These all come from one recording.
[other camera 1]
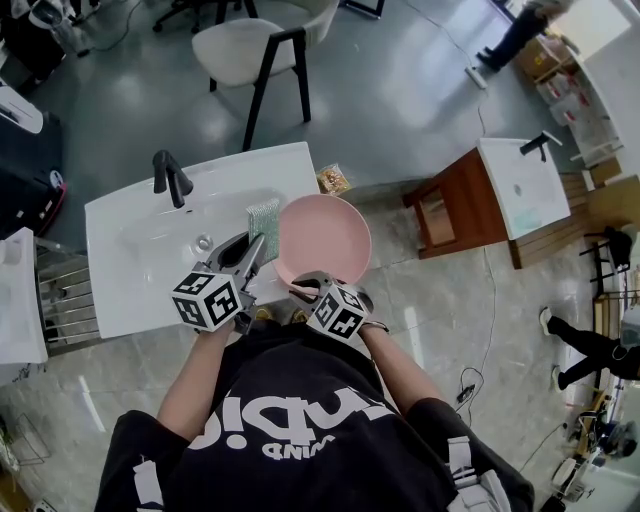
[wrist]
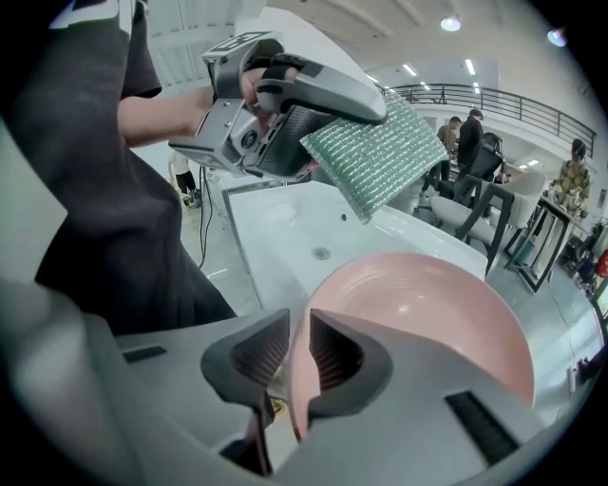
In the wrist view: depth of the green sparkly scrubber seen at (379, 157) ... 11cm
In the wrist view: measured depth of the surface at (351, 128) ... 11cm
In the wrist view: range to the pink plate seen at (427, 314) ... 13cm
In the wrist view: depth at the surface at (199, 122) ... 10cm
